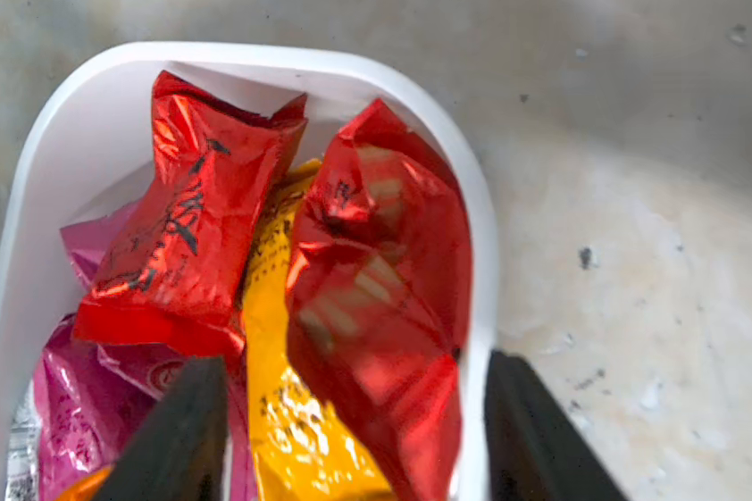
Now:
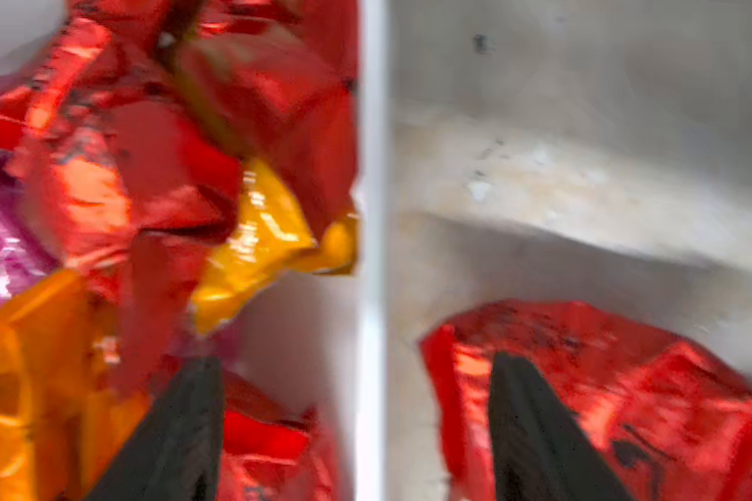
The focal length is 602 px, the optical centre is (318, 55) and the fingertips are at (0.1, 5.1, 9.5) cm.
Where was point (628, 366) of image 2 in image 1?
out of view
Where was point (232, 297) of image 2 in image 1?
out of view
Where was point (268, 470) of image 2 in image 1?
out of view
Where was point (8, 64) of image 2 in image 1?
[98, 207]
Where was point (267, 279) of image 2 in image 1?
out of view
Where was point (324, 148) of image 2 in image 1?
[424, 433]
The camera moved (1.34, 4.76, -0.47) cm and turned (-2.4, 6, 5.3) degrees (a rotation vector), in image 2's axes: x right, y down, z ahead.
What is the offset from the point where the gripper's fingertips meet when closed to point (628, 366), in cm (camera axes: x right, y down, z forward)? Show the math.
Match in image 1: out of view, so can't triangulate
Estimated depth ≈ 15.3 cm
Right of the camera ≈ 7.9 cm
Down from the camera ≈ 7.4 cm
From the fingertips = (right, down, depth) - fingertips = (7.9, 7.4, 15.3) - (0.1, 5.1, 9.5) = (7.8, 2.3, 5.8) cm
Would the fingertips close on that exact spot? no
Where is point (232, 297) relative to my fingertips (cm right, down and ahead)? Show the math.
Match in image 1: out of view, so can't triangulate
Estimated depth ≈ 16.5 cm
Right of the camera ≈ -2.4 cm
Down from the camera ≈ 6.2 cm
From the fingertips = (right, down, depth) - fingertips = (-2.4, 6.2, 16.5) - (0.1, 5.1, 9.5) = (-2.5, 1.1, 7.0) cm
Would the fingertips close on that exact spot? no
